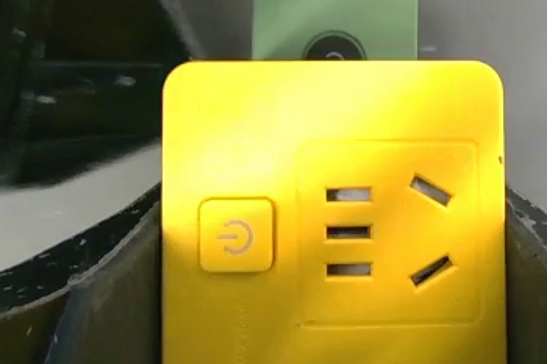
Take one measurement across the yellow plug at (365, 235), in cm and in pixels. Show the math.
Actual span: about 5.7 cm
Edges: (163, 235), (502, 235)
Span in the image = 502 - 163 = 339 px
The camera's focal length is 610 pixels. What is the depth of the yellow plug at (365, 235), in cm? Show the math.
Distance from the camera = focal length * actual span / span in the image = 610 * 5.7 / 339 = 10.3 cm
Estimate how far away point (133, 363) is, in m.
0.09
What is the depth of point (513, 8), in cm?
20.9
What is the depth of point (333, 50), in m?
0.17
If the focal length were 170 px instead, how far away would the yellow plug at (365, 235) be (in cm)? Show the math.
Distance from the camera = focal length * actual span / span in the image = 170 * 5.7 / 339 = 2.9 cm
